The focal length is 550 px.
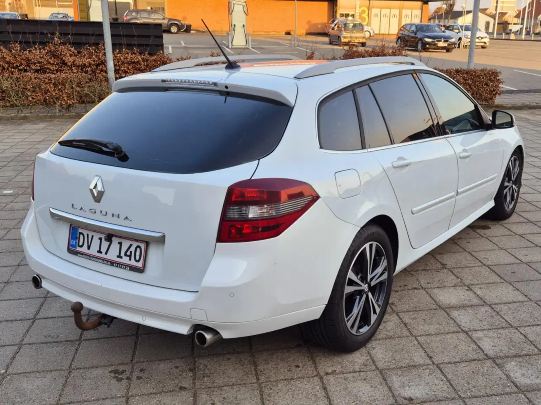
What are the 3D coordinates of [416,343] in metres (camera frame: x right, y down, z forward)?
(0.86, 0.84, 3.25)

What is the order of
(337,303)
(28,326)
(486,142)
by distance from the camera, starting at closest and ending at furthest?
(337,303) → (28,326) → (486,142)

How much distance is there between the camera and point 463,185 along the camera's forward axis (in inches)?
162

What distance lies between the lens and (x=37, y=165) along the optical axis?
3109 mm

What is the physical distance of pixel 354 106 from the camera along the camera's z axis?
3.24 meters

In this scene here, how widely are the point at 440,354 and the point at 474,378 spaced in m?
0.26

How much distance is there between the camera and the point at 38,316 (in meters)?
3.61

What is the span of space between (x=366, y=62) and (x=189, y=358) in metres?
2.22

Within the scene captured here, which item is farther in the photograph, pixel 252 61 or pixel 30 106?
pixel 30 106

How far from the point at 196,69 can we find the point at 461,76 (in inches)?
415

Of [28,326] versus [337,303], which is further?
[28,326]

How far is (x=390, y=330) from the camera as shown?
340 centimetres

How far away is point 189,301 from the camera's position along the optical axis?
2.54m

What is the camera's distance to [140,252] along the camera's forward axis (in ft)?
8.76

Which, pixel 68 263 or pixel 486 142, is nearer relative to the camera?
pixel 68 263

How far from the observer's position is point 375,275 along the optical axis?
3.22 metres

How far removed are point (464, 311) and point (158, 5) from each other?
4926cm

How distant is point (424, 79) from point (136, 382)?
287cm

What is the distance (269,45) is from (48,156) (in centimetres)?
3387

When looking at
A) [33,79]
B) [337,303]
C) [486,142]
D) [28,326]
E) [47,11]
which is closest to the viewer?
[337,303]

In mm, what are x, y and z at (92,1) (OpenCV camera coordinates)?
(-6557, -7397, 20141)

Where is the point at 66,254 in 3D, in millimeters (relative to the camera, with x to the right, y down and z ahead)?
(-1106, 281, 2969)

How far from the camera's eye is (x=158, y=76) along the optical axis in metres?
3.21
